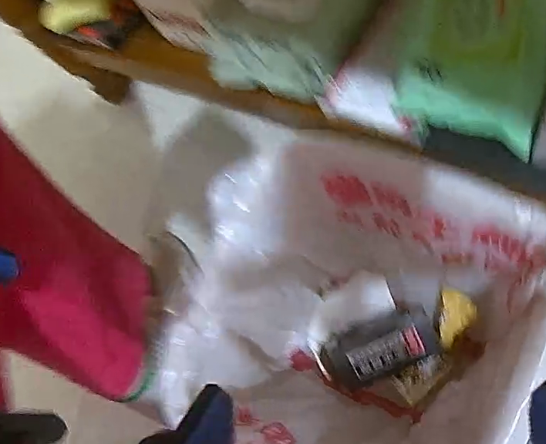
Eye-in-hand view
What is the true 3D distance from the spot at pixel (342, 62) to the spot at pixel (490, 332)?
Roughly 25.6 cm
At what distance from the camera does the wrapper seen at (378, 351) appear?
Roughly 40.6 cm
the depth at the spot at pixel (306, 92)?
Roughly 34.9 cm
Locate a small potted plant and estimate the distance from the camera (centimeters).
Small potted plant not found
